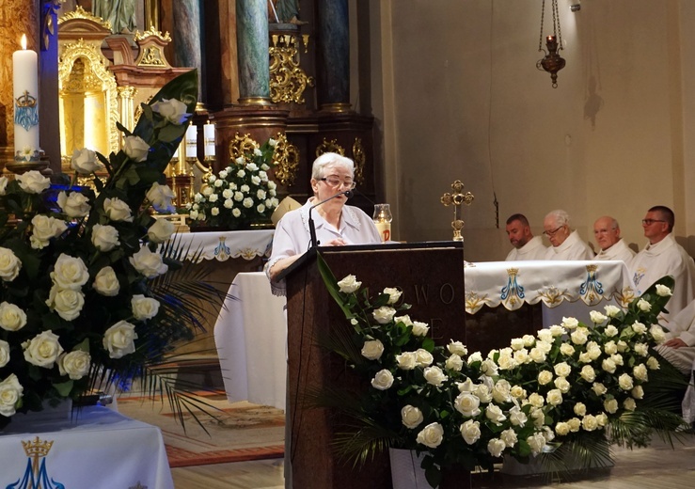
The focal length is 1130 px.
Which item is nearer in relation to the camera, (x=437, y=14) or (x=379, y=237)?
(x=379, y=237)

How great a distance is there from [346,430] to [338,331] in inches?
14.9

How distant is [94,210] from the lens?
2.98 metres

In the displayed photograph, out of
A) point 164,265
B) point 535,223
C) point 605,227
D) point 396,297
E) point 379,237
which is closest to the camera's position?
point 164,265

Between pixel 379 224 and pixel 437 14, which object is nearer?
pixel 379 224

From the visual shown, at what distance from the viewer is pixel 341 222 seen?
526cm

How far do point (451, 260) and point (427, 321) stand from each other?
0.26m

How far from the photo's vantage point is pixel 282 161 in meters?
12.5

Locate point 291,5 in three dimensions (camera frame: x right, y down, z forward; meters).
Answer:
(-0.66, -2.79, 13.21)

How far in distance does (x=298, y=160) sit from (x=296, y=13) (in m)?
1.74

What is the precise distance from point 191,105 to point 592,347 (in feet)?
10.2

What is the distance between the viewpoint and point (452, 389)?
4.27 metres

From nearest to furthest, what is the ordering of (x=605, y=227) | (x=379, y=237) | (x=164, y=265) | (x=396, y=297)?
(x=164, y=265), (x=396, y=297), (x=379, y=237), (x=605, y=227)

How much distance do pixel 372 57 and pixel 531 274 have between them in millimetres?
7594

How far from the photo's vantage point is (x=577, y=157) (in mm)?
10594

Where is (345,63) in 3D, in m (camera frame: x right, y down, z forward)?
(-0.02, -2.10, 13.15)

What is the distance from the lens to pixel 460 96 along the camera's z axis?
1269 centimetres

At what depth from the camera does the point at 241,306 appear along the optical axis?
7512 mm

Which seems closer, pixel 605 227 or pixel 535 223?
pixel 605 227

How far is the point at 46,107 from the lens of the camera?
15.9 feet

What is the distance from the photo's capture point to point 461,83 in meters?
12.7

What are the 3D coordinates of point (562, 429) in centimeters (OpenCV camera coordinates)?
(104, 89, 548)

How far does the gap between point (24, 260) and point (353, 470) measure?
5.86 feet
